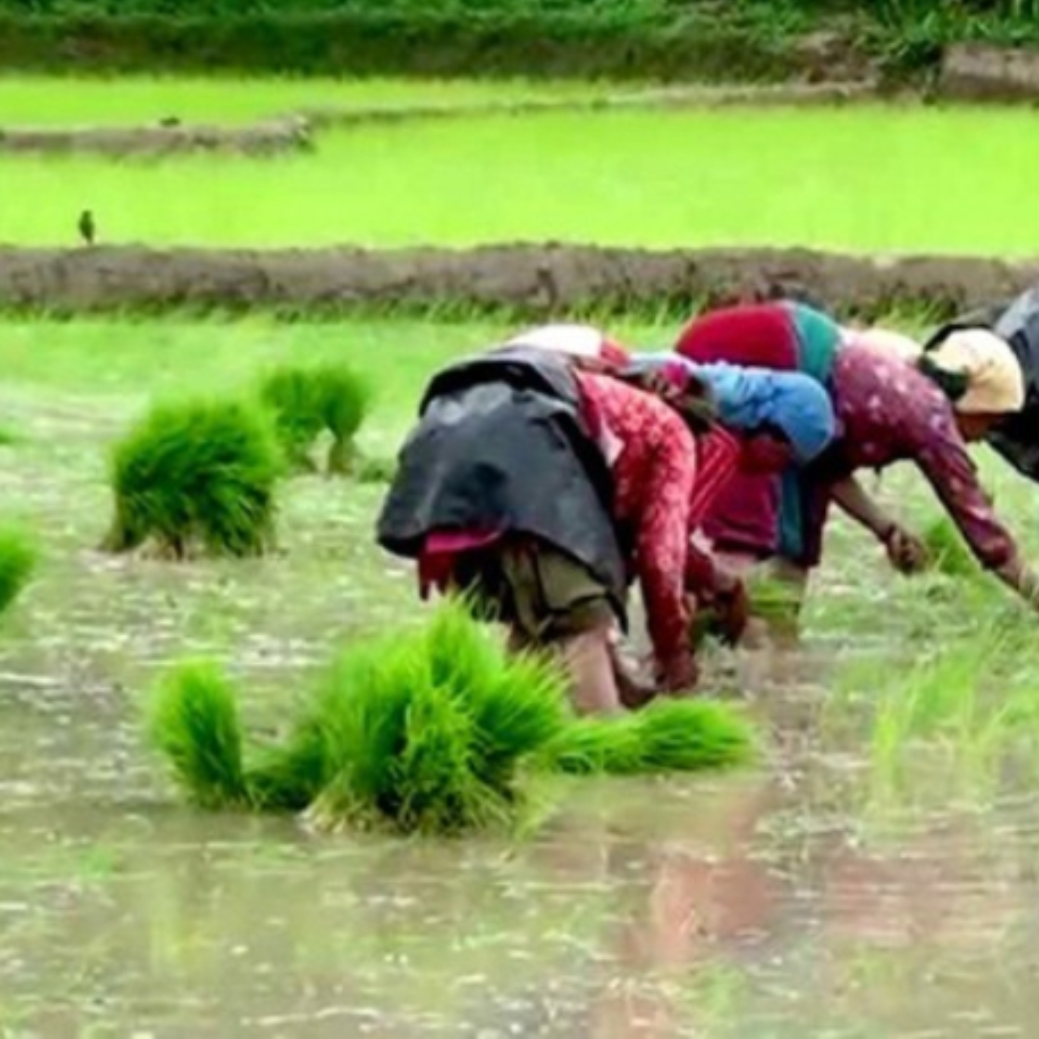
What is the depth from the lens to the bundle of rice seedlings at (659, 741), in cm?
1375.7
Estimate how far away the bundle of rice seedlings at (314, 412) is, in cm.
2038.2
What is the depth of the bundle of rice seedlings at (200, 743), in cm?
1293.2
